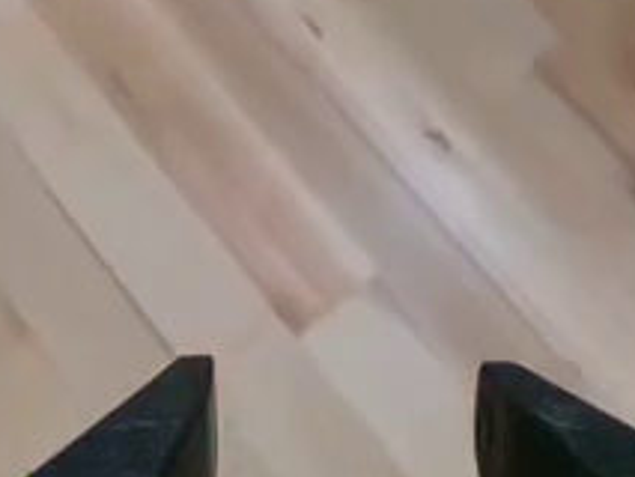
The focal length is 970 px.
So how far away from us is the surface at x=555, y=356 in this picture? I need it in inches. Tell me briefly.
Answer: Depth: 16.1 inches.
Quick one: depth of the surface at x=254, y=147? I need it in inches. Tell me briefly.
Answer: Around 16.7 inches.
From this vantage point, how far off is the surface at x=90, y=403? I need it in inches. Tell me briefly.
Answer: Roughly 15.9 inches.
